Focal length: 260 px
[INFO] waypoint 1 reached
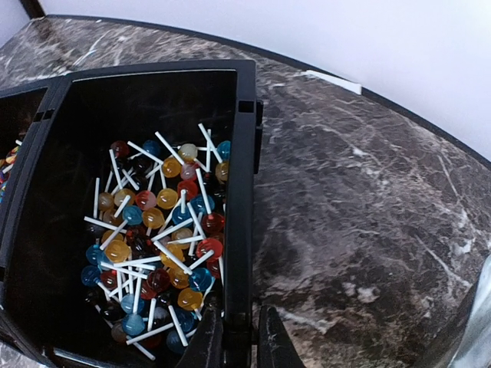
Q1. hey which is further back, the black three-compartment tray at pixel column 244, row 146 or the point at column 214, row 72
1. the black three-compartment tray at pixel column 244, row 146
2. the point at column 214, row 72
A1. 2. the point at column 214, row 72

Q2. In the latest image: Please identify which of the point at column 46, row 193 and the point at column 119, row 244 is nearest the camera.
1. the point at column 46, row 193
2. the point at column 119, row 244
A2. 1. the point at column 46, row 193

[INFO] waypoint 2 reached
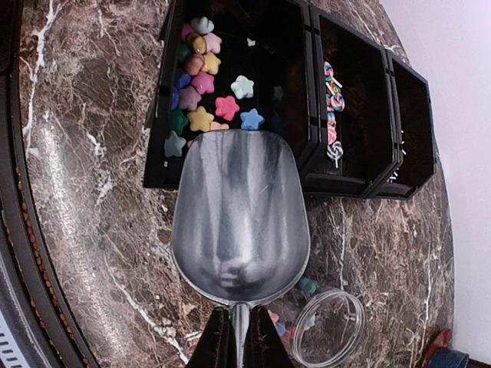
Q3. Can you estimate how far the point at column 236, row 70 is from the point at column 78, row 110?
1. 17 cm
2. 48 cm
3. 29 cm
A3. 1. 17 cm

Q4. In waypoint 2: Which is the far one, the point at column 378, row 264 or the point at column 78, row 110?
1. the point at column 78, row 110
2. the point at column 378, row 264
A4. 2. the point at column 378, row 264

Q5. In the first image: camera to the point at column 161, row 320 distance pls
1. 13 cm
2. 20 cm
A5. 1. 13 cm

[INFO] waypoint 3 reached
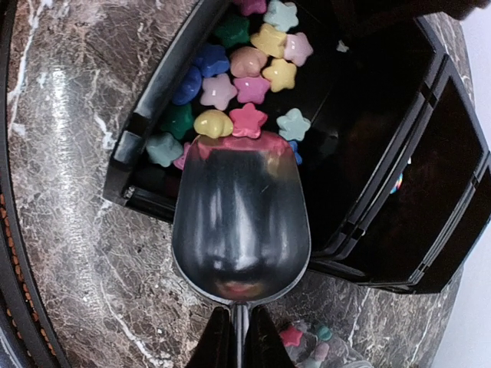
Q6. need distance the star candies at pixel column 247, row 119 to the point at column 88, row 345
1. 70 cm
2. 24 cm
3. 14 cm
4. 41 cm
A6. 2. 24 cm

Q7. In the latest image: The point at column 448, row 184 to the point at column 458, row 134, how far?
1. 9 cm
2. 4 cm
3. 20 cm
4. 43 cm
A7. 2. 4 cm

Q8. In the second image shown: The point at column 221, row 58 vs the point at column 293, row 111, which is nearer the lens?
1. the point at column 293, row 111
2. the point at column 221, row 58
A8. 1. the point at column 293, row 111

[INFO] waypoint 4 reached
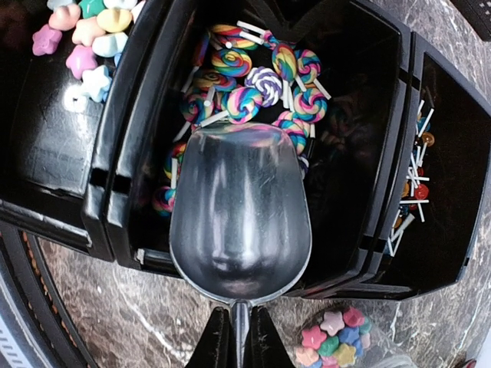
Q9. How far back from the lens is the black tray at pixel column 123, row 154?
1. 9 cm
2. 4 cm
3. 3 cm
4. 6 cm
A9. 1. 9 cm

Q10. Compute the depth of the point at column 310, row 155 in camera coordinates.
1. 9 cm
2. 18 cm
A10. 2. 18 cm

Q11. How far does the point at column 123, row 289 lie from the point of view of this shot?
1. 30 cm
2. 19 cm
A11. 2. 19 cm

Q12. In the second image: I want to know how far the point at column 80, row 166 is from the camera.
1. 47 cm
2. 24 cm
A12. 2. 24 cm

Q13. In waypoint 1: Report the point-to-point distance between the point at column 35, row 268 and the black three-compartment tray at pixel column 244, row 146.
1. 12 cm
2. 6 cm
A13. 1. 12 cm

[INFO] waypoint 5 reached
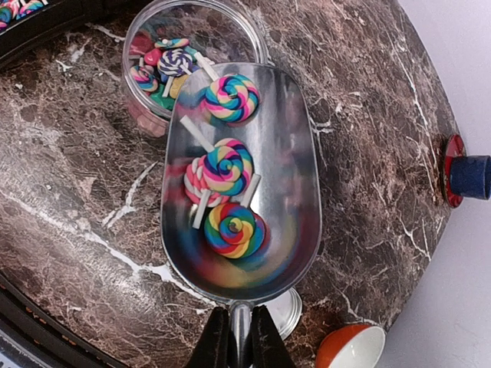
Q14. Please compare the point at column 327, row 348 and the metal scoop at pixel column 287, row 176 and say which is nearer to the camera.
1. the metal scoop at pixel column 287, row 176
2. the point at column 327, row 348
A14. 1. the metal scoop at pixel column 287, row 176

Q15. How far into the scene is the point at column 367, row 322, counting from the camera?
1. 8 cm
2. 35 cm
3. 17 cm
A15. 2. 35 cm

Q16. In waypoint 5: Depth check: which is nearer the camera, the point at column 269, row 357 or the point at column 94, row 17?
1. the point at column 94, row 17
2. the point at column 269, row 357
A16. 2. the point at column 269, row 357

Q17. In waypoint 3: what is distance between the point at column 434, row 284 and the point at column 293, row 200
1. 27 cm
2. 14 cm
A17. 1. 27 cm

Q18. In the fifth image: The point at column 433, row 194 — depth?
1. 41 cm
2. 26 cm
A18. 1. 41 cm

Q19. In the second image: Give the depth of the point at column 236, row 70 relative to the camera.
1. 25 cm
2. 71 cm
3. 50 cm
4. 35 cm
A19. 1. 25 cm

